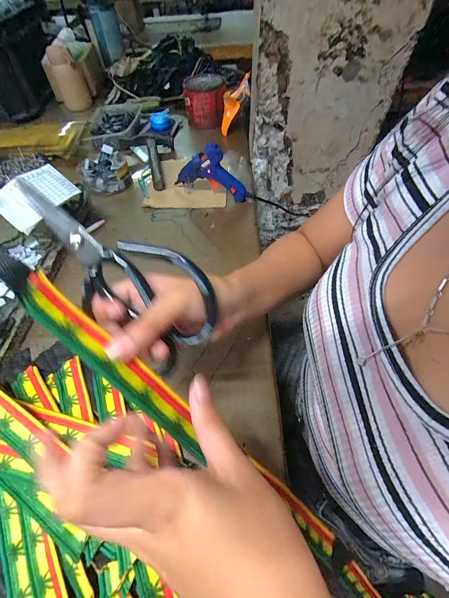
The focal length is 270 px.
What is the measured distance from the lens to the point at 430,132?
0.640 ft

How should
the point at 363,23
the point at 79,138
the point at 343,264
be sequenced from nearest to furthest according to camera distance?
the point at 343,264
the point at 363,23
the point at 79,138

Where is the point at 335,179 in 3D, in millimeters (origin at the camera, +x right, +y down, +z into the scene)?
(213, -231, 526)

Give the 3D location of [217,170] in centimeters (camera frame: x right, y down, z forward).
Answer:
(-1.3, -22.3, 47.4)

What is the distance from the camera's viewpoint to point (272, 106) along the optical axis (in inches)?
17.12

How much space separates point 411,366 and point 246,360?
0.20 metres

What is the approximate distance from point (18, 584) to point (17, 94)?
3.670 ft

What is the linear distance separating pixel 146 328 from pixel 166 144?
1.967ft

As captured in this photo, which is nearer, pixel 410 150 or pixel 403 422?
pixel 403 422

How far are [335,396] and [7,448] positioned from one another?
11.36 inches

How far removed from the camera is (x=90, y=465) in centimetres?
11.1

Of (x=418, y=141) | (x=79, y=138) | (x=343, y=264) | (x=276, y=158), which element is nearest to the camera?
(x=418, y=141)

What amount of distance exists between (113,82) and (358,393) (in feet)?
3.53

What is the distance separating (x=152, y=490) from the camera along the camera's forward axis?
0.11 metres

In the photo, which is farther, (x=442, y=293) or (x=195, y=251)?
(x=195, y=251)

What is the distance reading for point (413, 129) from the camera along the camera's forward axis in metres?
0.21

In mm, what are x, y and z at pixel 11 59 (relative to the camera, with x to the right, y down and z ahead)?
(-589, -664, 756)

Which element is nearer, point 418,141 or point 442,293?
point 442,293

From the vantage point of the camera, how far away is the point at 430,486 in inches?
5.95

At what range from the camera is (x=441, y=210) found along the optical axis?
0.568 ft

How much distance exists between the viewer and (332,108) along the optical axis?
0.43m

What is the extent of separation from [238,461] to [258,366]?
19.2 centimetres

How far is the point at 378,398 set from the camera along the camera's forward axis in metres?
0.19
